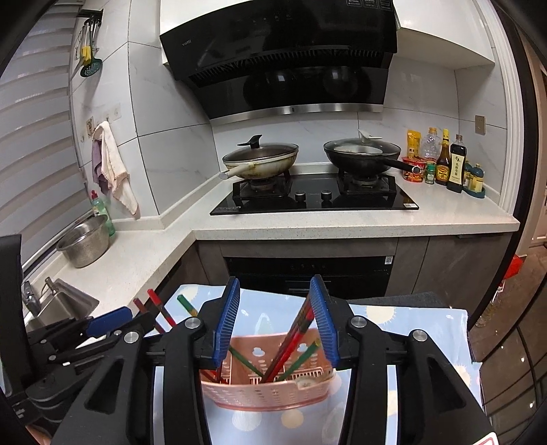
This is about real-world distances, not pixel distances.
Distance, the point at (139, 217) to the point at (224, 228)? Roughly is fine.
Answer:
38 centimetres
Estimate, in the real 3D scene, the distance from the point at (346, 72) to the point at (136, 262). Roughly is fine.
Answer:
107 centimetres
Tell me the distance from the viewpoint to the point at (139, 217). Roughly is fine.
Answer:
72 centimetres
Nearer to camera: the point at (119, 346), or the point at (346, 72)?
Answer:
the point at (119, 346)
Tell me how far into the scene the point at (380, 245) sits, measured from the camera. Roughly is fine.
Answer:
60 centimetres
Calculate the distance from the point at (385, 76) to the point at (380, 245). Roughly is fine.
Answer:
73 centimetres
